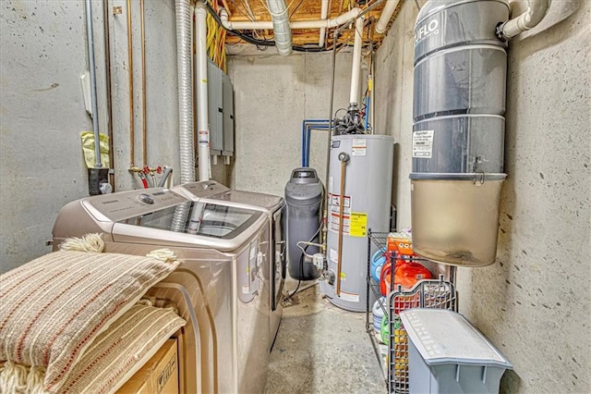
Question: What does the copper pipe located at <342, 220> measure lengthwise?
Answer: 1.01 m

Question: So how far away from us is the blue bin lid located at <449, 338> in this picture?
Answer: 1.33 m

Question: Quick one: the red plastic object or the copper pipe located at <342, 220>, which is farther out from the camera?
Answer: the copper pipe

